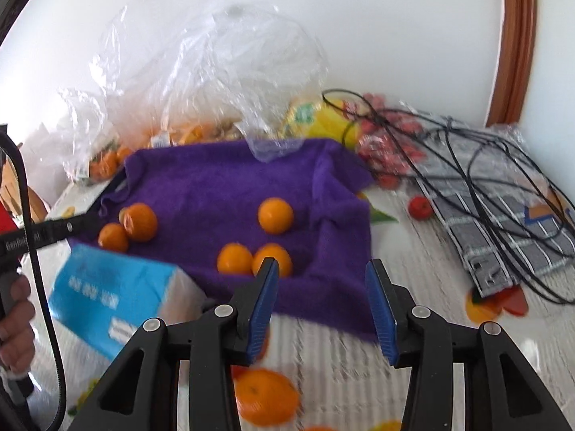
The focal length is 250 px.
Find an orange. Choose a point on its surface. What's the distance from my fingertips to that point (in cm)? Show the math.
Where the fingertips would meet: pixel (323, 270), depth ≈ 12.9 cm
Orange: pixel (274, 213), depth ≈ 22.8 cm
Forward = object depth − fingertip depth = 22.8 − 12.9 = 9.9 cm
Right of the fingertips ≈ -4.6 cm
Down from the fingertips ≈ -2.5 cm
Straight-line distance = √(forward² + right² + down²) = √(9.9² + (-4.6)² + (-2.5)²) = 11.2 cm
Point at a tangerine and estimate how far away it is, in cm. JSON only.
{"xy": [138, 217], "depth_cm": 21.1}
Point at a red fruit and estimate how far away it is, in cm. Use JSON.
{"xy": [421, 208], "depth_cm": 24.8}
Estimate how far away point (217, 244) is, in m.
0.230
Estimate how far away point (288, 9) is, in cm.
31.9
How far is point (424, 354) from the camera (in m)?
0.056
